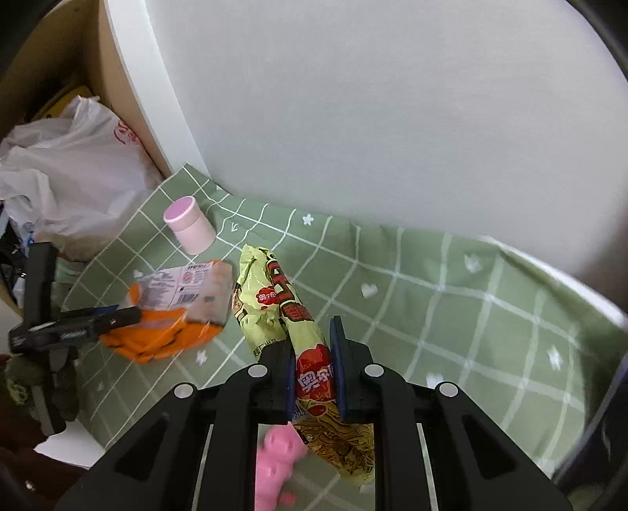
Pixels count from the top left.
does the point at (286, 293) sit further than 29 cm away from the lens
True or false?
false
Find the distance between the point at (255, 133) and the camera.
21.8 cm
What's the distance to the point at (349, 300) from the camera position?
24.5 cm
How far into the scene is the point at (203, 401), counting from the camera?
6.7 cm
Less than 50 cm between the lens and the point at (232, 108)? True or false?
true
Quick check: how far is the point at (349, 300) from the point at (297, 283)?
6.3 cm
